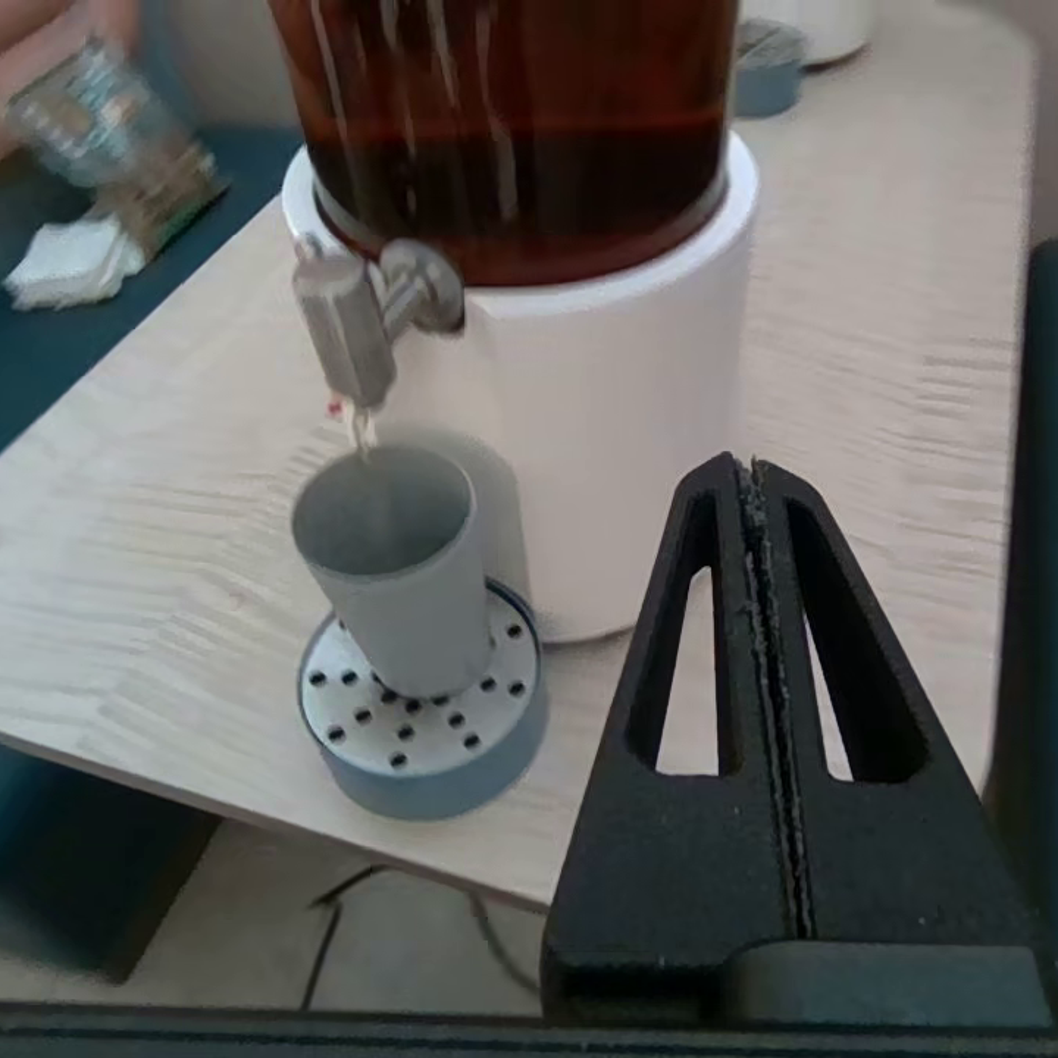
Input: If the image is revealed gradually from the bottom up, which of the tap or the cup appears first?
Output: The cup
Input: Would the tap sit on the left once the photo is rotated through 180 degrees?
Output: No
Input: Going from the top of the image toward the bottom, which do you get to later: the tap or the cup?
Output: The cup
